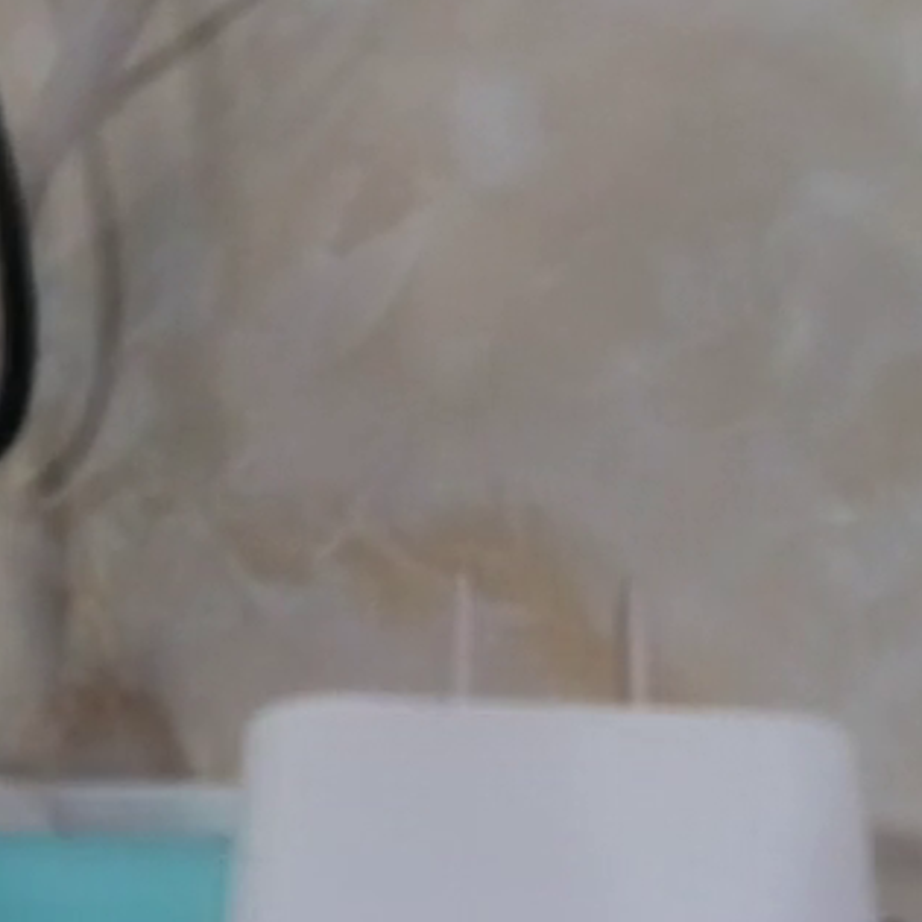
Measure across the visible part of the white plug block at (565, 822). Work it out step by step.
Actual span ≈ 3.9 cm
Edges: (247, 822), (864, 822)
Span in pixels = 864 − 247 = 617 px
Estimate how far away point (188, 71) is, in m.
0.214
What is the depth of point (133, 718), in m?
0.188
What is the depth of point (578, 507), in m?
0.173
